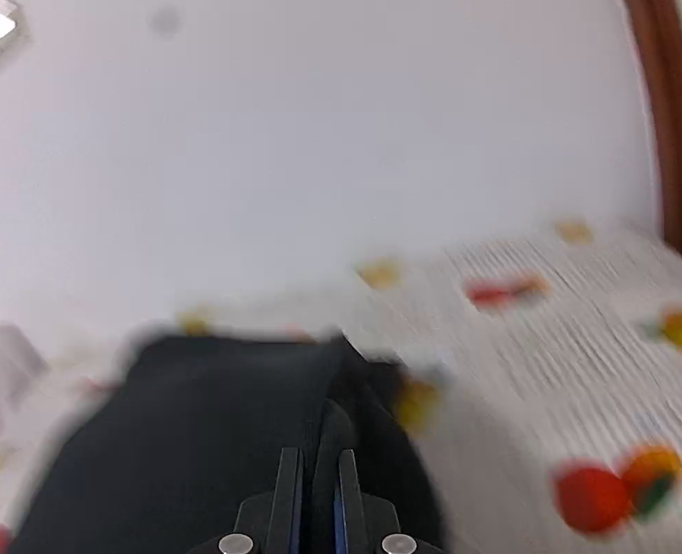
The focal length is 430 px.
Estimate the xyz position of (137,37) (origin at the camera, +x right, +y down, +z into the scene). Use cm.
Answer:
(-23.2, -30.1, 41.6)

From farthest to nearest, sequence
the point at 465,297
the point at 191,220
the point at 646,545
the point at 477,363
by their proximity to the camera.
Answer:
the point at 191,220, the point at 465,297, the point at 477,363, the point at 646,545

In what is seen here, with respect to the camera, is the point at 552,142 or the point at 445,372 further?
the point at 552,142

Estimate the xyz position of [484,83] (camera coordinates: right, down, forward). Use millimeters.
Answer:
(164, -228, 441)

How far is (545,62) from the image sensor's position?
42.4 cm

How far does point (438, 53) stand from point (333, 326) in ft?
1.072

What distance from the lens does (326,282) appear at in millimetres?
523

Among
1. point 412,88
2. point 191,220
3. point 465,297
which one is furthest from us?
point 191,220

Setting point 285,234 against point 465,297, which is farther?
point 285,234

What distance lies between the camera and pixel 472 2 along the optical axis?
0.403m

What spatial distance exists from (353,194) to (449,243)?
13.0 centimetres

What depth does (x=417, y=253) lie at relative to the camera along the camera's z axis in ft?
1.698

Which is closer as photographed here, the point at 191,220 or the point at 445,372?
the point at 445,372

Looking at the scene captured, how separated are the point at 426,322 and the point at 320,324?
0.110 meters

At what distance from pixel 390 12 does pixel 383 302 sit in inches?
12.85

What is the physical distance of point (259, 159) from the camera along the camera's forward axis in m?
0.480

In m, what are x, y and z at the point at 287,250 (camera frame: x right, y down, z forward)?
(-0.065, -0.033, 0.521)

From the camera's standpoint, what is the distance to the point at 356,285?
1.610ft

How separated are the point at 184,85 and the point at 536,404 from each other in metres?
0.477

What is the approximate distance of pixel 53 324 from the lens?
0.566 m

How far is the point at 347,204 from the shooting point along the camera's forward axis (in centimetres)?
49.8

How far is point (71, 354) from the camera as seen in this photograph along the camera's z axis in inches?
22.50

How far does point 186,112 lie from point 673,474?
553mm
